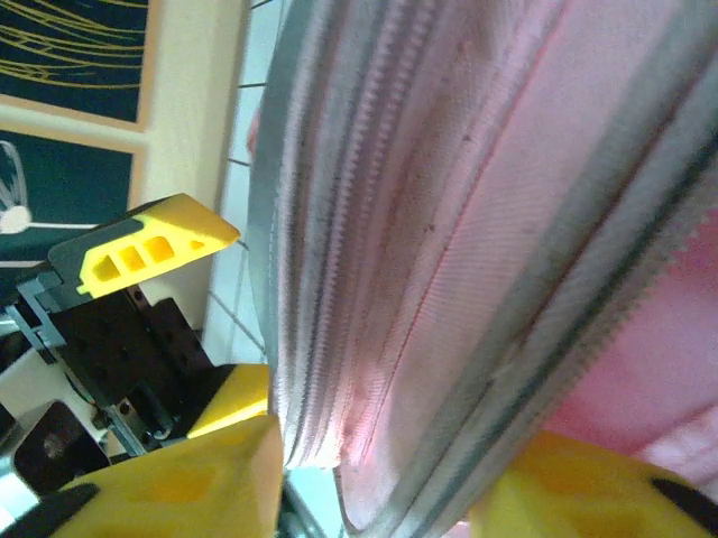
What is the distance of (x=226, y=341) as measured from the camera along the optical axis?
0.61 metres

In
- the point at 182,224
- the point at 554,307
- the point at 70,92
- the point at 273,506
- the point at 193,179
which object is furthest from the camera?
the point at 193,179

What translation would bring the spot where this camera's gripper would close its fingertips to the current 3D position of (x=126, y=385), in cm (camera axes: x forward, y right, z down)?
(11.6, -11.3, 1.9)

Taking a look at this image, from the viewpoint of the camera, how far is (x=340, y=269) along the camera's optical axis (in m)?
0.07

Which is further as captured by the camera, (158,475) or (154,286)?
(154,286)

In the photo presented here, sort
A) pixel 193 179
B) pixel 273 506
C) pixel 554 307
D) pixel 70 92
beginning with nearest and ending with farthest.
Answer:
pixel 554 307, pixel 273 506, pixel 70 92, pixel 193 179

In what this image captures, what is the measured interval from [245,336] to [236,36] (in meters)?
0.45

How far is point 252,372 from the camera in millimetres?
247

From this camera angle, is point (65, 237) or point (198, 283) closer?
point (65, 237)

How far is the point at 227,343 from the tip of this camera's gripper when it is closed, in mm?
553

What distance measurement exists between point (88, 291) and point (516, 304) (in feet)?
0.59

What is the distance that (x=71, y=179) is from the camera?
605 mm

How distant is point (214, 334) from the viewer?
654 mm

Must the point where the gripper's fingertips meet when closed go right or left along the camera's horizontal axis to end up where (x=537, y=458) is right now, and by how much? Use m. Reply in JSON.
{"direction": "right", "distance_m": 0.026}

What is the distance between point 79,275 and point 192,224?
4.9cm

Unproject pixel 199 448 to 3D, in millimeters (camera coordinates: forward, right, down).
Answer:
(75, -27, 30)

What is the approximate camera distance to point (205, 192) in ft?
2.33

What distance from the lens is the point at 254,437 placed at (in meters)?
0.08

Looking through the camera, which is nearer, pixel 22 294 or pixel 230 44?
pixel 22 294

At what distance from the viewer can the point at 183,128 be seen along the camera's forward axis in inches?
25.98

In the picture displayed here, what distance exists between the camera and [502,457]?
67 mm

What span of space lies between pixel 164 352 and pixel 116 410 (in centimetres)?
4.2

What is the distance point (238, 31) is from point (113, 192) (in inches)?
11.46

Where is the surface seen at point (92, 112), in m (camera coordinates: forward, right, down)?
(0.596, -0.362, -0.219)

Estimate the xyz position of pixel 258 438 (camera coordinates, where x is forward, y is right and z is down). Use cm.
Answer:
(7.9, -1.8, 2.9)

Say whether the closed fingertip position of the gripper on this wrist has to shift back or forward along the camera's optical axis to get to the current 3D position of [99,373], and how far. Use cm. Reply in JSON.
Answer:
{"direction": "forward", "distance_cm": 10.4}

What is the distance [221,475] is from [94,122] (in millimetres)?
677
